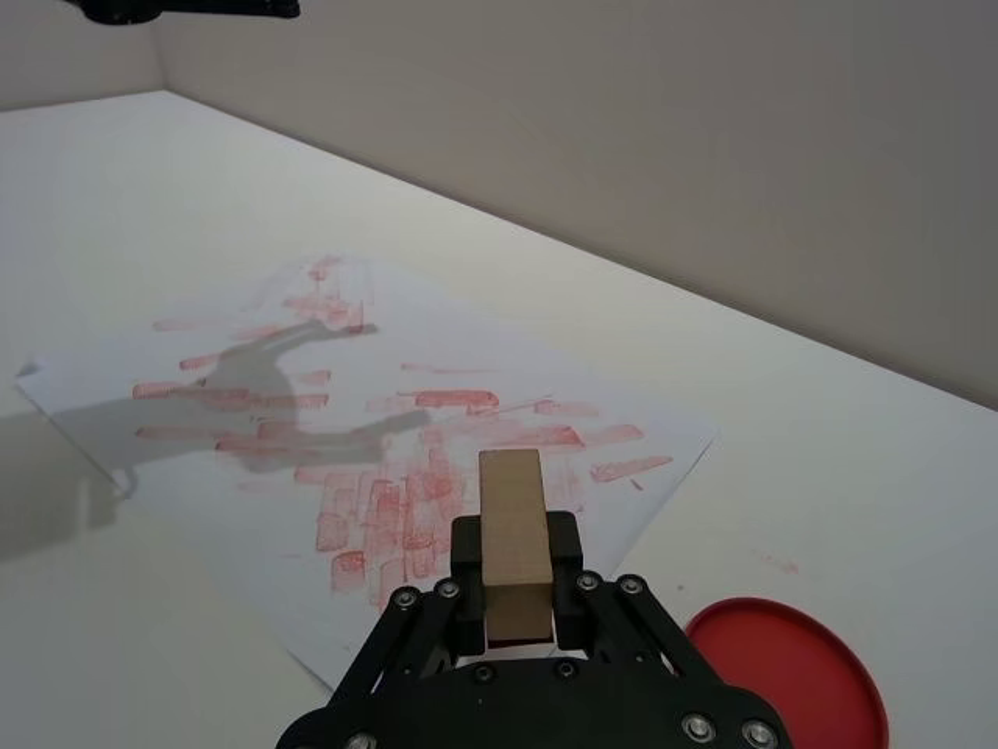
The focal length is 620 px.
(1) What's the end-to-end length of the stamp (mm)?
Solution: 50
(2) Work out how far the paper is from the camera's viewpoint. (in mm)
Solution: 298
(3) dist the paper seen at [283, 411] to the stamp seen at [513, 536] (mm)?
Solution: 182
